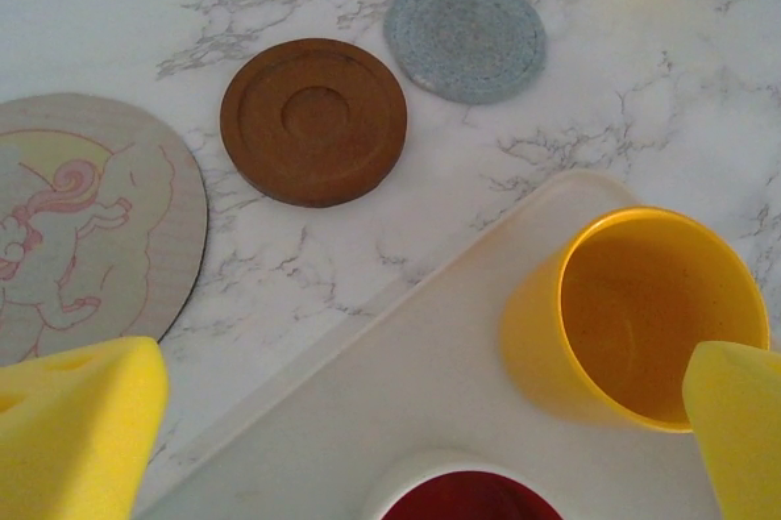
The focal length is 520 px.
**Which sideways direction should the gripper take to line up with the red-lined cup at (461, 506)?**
right

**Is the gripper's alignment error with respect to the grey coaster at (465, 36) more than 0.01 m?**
Yes.

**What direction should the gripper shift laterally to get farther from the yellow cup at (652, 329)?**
left

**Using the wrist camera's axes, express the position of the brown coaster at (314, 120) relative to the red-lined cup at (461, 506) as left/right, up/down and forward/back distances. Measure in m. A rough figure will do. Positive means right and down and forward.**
-0.08, -0.19, 0.07

